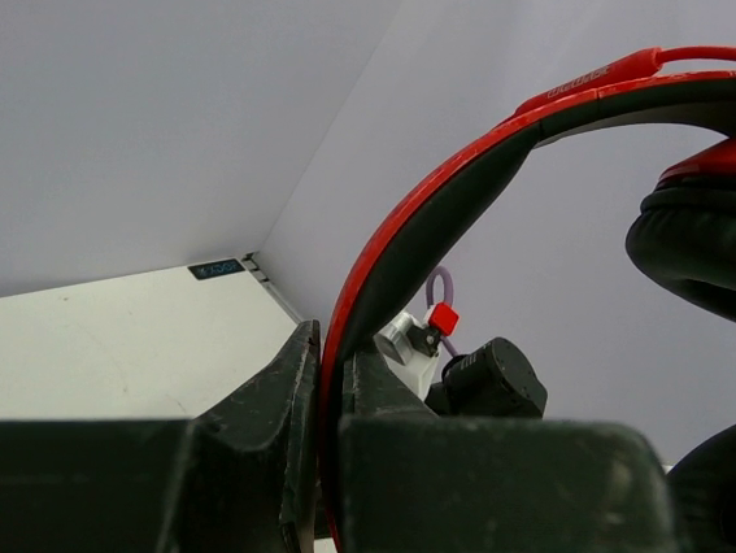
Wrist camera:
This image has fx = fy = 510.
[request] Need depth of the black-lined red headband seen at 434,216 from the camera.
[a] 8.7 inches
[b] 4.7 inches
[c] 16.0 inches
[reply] [b]
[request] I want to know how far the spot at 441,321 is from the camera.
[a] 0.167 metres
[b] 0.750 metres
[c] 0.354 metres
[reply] [c]
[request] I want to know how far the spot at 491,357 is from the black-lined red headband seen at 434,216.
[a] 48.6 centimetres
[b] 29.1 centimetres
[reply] [b]
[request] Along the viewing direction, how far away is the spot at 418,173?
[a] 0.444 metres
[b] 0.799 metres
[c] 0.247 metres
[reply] [b]
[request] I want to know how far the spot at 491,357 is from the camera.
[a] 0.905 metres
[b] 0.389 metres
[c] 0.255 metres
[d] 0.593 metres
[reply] [b]
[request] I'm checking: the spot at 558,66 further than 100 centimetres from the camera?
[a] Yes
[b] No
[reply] [b]
